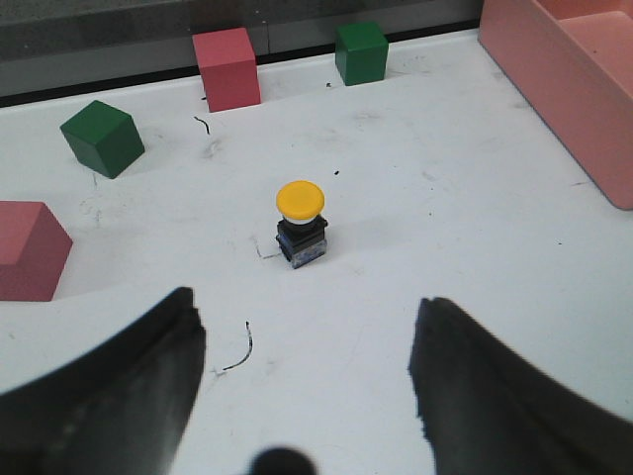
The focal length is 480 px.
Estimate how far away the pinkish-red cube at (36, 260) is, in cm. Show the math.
Real span ≈ 8.0 cm
Endpoints: (36, 202), (36, 300)
Span in the image = 300 - 202 = 98 px
Depth = focal length * real span / span in the image = 480 * 8.0 / 98 = 39.2 cm
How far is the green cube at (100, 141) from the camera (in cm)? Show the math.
Real span ≈ 6.9 cm
Endpoints: (78, 158), (132, 118)
Span in the image = sqrt((132 - 78)^2 + (158 - 118)^2) = 67 px
Depth = focal length * real span / span in the image = 480 * 6.9 / 67 = 49.4 cm
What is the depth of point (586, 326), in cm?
39.0
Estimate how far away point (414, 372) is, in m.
0.116
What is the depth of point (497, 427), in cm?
8.0
